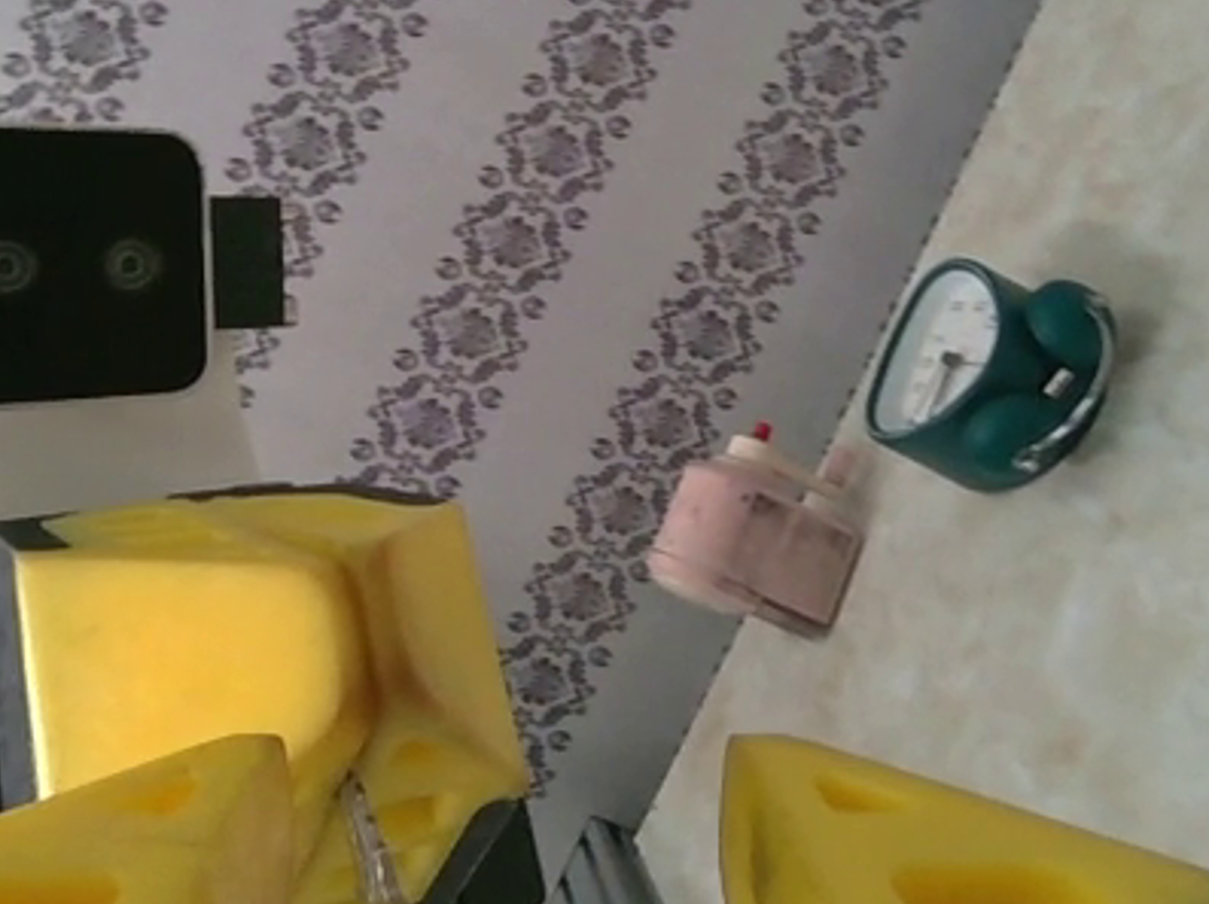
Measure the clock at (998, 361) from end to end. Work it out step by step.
Real span ≈ 8.4 cm
Edges: (944, 477), (1034, 287)
Span in pixels = √((1034 - 944)² + (477 - 287)²) = 210 px
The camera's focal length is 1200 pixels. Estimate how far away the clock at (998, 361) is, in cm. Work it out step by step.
Distance = focal length × real span / span in pixels = 1200 × 8.4 / 210 = 48.0 cm
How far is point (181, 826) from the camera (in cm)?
7.5
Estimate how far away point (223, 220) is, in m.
0.196
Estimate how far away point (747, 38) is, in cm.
72.3
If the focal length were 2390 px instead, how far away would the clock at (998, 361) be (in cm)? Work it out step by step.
Distance = focal length × real span / span in pixels = 2390 × 8.4 / 210 = 95.6 cm
